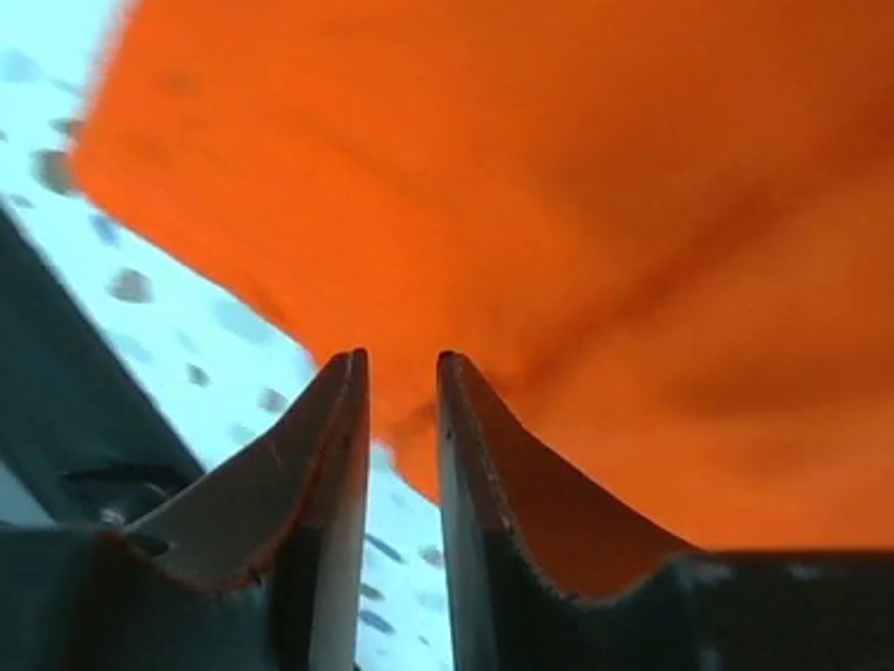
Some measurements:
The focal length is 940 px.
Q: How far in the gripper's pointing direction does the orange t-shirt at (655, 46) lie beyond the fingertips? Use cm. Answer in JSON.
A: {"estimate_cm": 4}
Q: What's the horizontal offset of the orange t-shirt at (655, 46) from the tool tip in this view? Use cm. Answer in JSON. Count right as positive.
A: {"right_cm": 4}
